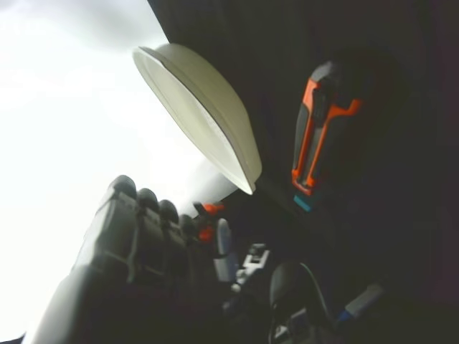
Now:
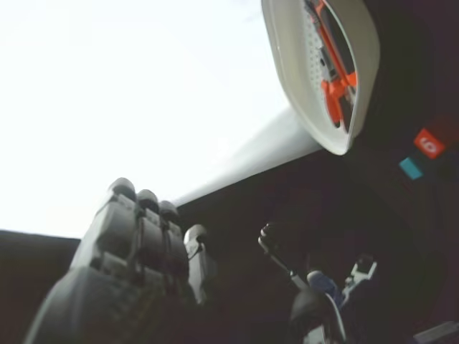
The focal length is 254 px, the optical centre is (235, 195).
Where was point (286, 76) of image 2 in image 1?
[190, 132]
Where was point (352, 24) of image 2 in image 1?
[208, 97]
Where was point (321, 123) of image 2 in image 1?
[233, 167]
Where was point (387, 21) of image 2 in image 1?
[240, 88]
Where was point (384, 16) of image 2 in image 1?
[237, 85]
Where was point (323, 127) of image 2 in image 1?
[235, 170]
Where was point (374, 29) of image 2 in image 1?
[234, 94]
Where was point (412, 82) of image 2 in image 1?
[277, 131]
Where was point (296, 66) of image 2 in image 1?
[196, 122]
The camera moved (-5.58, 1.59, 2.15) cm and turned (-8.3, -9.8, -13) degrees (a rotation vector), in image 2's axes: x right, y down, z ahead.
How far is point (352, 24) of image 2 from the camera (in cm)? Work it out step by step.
Match in image 1: (208, 97)
Lens distortion: too large to triangulate
Estimated depth ~ 19.0 cm
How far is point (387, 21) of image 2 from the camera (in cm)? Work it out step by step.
Match in image 1: (240, 88)
Lens distortion: too large to triangulate
Estimated depth ~ 20.1 cm
